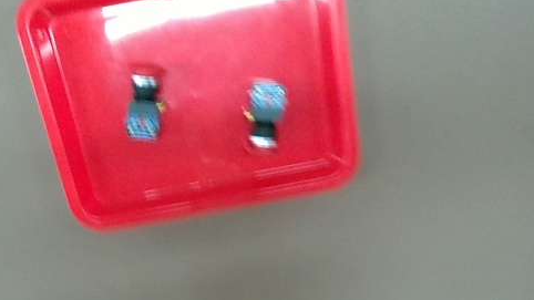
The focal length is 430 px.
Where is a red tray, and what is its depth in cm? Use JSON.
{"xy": [227, 19], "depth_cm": 45.9}
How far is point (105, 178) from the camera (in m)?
0.508
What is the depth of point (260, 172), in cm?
50.9
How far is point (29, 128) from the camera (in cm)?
49.0
